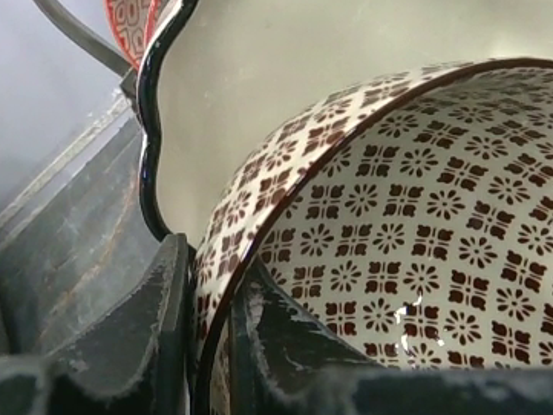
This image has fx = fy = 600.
The surface at x=270, y=60 lies at roughly 6.5 inches from the camera.
The depth at the surface at x=62, y=37 is 16.7 inches.
Of the surface at x=317, y=25 and the surface at x=157, y=313, the one in front from the camera's view is the surface at x=157, y=313.
From where the picture was taken, the surface at x=405, y=83 is about 4.2 inches away.
The estimated depth of the surface at x=112, y=150 from the camera is 18.7 inches.
The estimated depth of the surface at x=248, y=48 from the camera is 6.3 inches.
